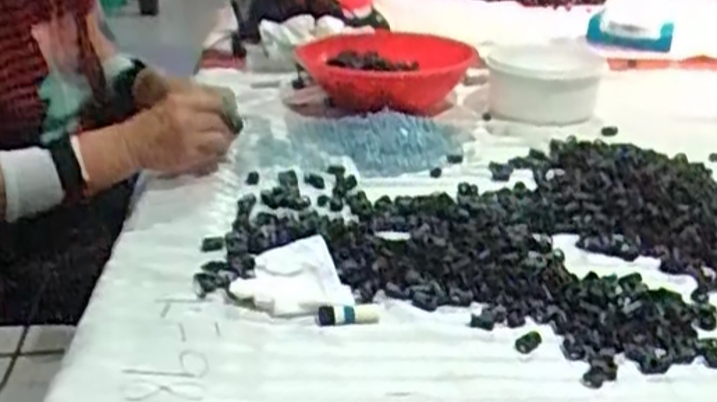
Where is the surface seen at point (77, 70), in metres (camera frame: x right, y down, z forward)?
(-0.341, -0.159, 1.062)

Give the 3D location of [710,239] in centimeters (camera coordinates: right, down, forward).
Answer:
(33.3, 3.7, 83.7)

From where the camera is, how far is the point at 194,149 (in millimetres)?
1010

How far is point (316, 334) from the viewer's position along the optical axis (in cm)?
70.8

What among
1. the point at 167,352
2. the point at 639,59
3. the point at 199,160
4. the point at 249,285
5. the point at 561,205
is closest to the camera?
the point at 167,352

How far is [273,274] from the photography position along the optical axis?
0.76m

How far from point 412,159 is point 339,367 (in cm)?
43.7

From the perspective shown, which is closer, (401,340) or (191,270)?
(401,340)

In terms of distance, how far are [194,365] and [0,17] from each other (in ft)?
1.45

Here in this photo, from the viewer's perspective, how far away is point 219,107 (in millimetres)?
989

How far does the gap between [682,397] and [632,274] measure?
6.63 inches

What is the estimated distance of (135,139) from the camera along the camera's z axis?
3.173 ft

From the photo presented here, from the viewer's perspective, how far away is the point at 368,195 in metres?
0.96

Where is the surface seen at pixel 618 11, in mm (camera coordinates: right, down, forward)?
(485, -352, 1650)

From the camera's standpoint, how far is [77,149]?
0.95m

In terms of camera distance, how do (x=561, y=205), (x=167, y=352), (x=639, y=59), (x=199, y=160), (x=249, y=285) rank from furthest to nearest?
(x=639, y=59)
(x=199, y=160)
(x=561, y=205)
(x=249, y=285)
(x=167, y=352)

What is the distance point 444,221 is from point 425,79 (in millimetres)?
403

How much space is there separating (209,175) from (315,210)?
151 millimetres

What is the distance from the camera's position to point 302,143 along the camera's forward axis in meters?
1.15

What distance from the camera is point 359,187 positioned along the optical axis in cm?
98.5

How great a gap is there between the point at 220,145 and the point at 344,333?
1.317ft

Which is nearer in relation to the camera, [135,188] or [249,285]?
[249,285]

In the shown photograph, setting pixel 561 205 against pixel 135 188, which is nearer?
pixel 561 205
